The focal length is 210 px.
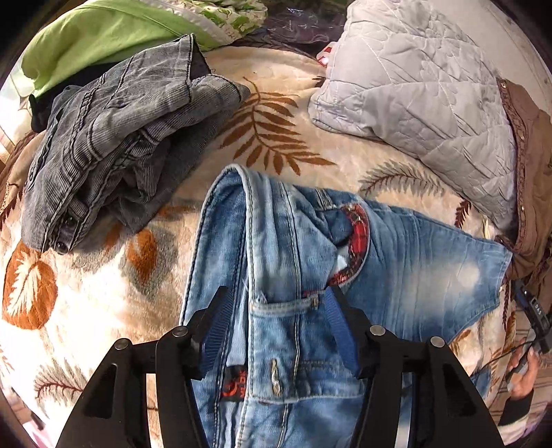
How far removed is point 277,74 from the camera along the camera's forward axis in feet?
0.872

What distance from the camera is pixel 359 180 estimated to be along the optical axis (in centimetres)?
26.3

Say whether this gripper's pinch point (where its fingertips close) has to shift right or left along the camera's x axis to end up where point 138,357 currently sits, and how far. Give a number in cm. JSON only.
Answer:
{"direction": "left", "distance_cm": 5.4}

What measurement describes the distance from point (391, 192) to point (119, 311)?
0.347m

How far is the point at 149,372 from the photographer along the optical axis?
6.2 cm

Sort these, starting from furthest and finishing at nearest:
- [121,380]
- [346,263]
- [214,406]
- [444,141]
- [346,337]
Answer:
1. [444,141]
2. [346,263]
3. [214,406]
4. [346,337]
5. [121,380]

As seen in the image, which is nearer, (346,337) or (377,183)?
(346,337)

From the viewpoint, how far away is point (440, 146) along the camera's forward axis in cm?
25.3

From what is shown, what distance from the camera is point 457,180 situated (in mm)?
292

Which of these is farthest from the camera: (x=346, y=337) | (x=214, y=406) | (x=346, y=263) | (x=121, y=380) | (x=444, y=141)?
(x=444, y=141)

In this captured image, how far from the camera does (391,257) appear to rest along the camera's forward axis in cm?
21.5

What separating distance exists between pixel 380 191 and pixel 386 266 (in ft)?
0.365

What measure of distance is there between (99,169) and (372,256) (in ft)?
0.808

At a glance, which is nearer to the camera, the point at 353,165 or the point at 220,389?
the point at 220,389

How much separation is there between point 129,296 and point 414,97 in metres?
0.411

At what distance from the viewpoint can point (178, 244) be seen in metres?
0.180

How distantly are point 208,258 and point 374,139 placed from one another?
0.293m

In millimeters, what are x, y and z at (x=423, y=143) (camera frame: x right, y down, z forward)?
(231, -144, 263)

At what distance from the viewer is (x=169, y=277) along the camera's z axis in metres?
0.169

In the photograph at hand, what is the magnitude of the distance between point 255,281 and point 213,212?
0.223ft

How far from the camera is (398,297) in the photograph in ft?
0.690

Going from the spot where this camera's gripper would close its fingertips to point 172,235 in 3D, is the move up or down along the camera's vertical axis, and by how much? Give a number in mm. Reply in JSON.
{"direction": "up", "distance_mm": 34}

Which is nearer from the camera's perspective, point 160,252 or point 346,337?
point 346,337

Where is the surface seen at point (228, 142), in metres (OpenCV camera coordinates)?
(-0.053, -0.102, 0.220)

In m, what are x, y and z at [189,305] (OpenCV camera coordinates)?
(-0.069, 0.056, 0.158)

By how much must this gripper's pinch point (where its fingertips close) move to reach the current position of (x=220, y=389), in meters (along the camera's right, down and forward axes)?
(-0.045, 0.091, 0.012)

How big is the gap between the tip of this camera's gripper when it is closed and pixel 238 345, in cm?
6.4
